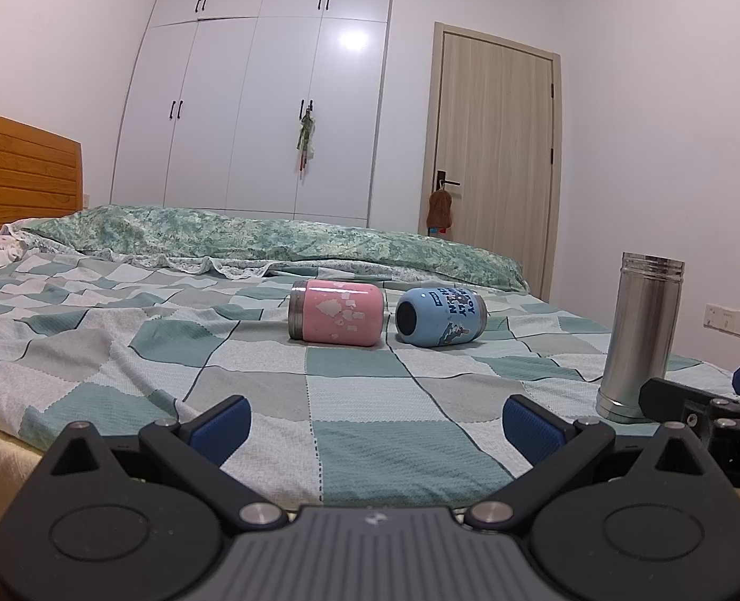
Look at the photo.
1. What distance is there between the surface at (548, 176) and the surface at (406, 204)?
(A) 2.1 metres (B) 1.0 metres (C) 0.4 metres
B
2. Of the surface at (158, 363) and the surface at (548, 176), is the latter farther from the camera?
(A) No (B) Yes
B
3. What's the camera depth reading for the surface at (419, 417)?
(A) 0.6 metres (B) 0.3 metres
B
